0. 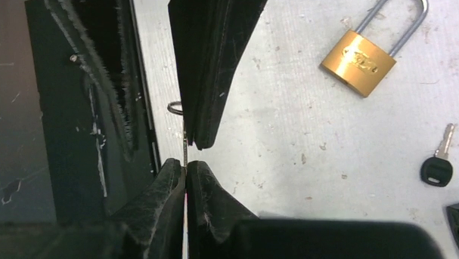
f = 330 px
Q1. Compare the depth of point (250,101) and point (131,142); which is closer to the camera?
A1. Point (131,142) is closer.

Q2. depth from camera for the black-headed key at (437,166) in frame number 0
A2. Around 13.6 inches.

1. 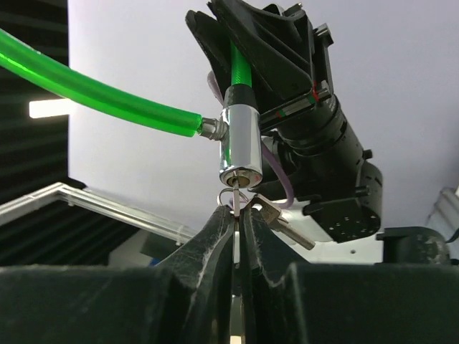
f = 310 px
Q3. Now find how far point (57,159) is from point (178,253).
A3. It's about 122.2 inches.

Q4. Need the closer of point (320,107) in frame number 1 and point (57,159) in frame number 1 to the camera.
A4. Point (320,107) in frame number 1 is nearer.

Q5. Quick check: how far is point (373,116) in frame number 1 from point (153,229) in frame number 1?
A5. Around 22.9 inches, point to point.

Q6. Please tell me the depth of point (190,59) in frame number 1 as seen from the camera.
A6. Approximately 26.5 inches.

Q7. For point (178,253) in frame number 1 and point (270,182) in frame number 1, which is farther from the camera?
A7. It would be point (270,182) in frame number 1.

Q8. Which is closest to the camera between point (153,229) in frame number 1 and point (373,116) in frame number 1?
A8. Point (373,116) in frame number 1 is nearer.

